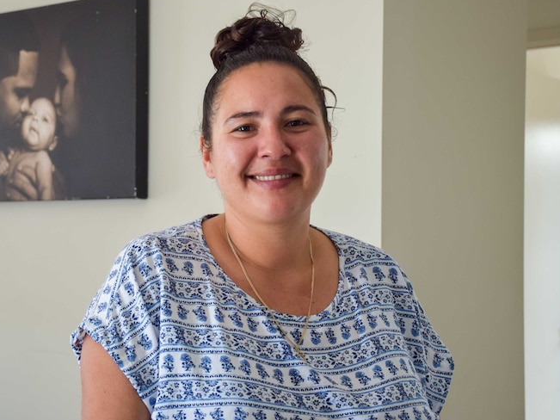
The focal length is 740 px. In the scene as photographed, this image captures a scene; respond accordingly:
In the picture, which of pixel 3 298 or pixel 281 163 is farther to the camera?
pixel 3 298

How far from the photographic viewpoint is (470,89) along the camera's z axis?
87.7 inches

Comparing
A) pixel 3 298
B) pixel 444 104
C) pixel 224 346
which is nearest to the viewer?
pixel 224 346

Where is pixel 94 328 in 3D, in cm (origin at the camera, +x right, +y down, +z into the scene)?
(-28, 18, 110)

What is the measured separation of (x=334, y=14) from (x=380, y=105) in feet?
0.93

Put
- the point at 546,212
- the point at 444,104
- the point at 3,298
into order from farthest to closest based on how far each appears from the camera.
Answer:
the point at 546,212 > the point at 3,298 > the point at 444,104

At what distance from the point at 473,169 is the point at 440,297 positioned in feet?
1.38

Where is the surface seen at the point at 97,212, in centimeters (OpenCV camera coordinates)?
(-58, 1, 232)

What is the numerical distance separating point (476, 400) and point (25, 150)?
163 centimetres

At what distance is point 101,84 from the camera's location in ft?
7.43

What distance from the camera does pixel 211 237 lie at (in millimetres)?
1321

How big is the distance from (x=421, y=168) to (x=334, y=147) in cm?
26

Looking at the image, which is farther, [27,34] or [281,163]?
[27,34]

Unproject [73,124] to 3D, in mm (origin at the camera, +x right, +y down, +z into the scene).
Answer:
(-651, -270, 2302)

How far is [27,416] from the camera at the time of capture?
2.46 meters

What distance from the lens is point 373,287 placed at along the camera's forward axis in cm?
137

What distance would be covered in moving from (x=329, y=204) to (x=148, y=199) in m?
0.60

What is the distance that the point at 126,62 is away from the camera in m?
2.22

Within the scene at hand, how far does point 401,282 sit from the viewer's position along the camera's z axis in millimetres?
1419

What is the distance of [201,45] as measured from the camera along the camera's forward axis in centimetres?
214

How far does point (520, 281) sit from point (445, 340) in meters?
0.49

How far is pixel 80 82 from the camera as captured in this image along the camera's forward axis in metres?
2.30

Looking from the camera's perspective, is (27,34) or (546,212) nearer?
(27,34)
